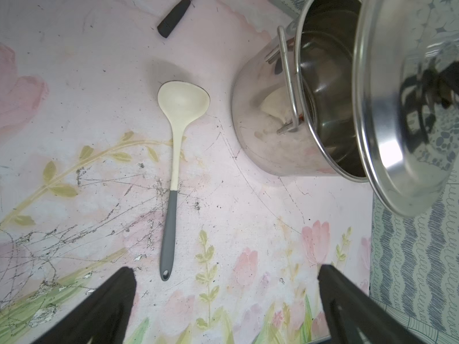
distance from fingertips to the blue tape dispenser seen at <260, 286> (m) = Blue tape dispenser not visible.
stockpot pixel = <261, 148>
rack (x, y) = Not in the image.
